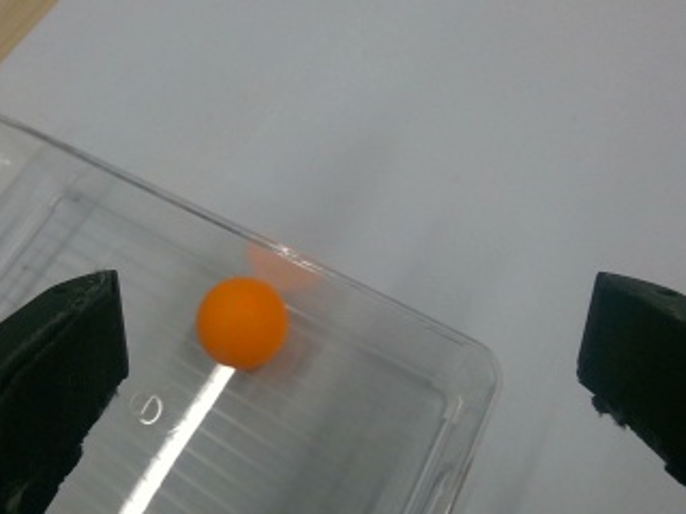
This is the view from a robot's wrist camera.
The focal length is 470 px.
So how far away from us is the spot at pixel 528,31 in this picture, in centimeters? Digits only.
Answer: 28.6
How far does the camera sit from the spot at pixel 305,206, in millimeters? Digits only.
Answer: 257
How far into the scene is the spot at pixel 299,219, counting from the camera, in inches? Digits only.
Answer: 10.0
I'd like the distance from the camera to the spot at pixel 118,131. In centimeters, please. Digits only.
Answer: 28.9
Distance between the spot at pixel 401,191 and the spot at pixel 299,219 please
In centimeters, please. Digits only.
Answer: 5.8
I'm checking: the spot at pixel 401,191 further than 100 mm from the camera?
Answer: Yes
